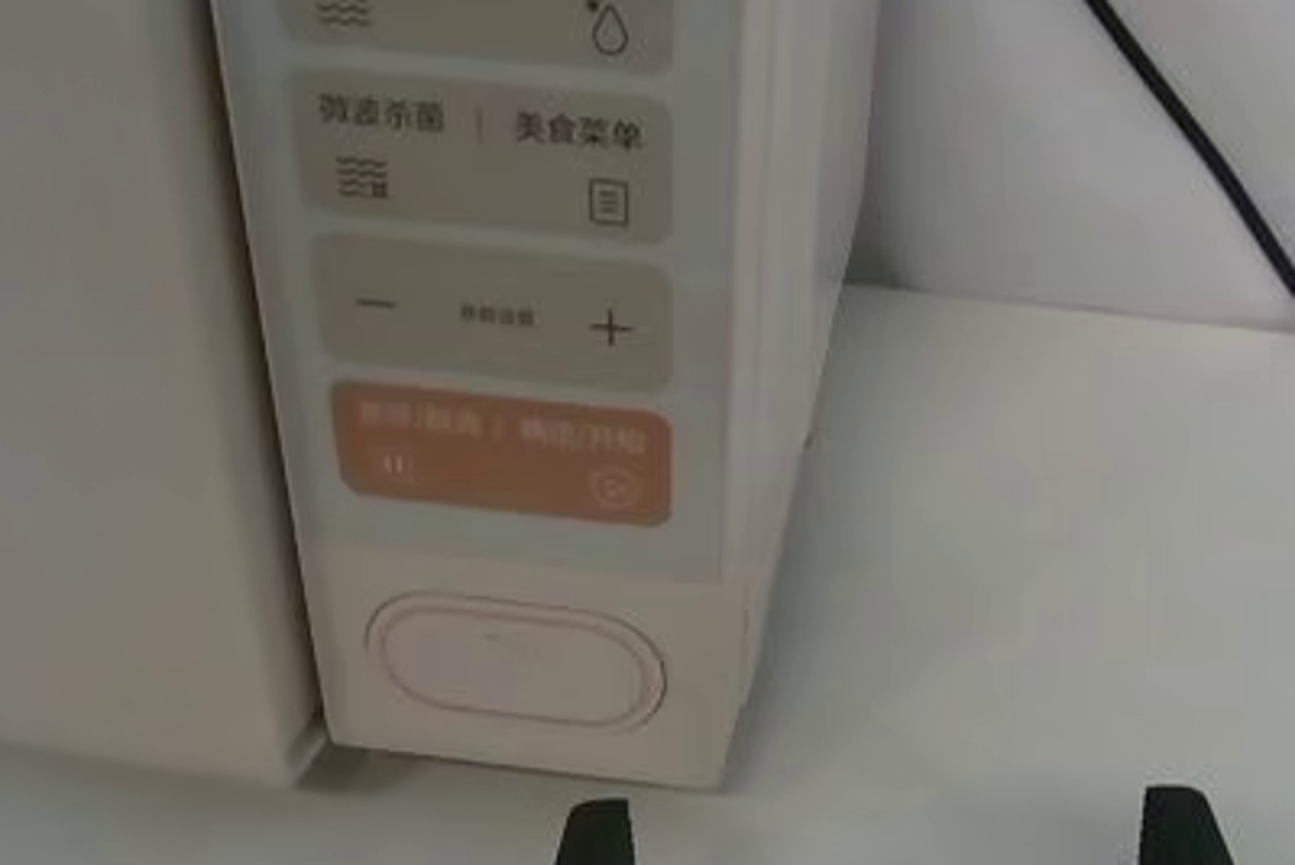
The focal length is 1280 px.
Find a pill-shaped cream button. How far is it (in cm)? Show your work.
Pixel: (513, 662)
Edge pixels: (372, 647), (665, 678)
Size in pixels = sqrt((665 - 372)**2 + (678 - 647)**2) = 295 px
Real size ~ 5.6 cm
Depth = focal length * real size / size in pixels = 1280 * 5.6 / 295 = 24.3 cm
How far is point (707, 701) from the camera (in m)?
0.243
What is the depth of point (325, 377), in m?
0.213
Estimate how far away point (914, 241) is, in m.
0.508
